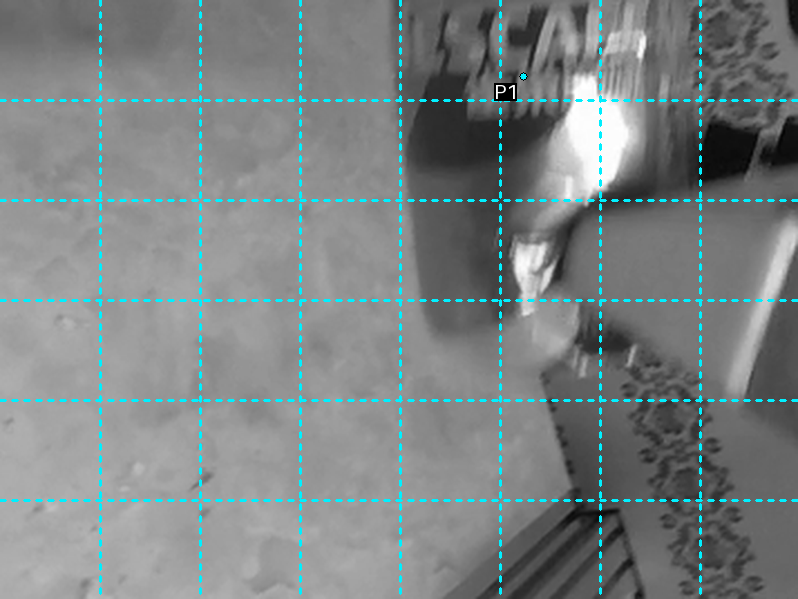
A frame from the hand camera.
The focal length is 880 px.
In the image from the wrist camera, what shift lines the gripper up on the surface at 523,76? Correction is 2.7 cm to the right and 3.2 cm up.
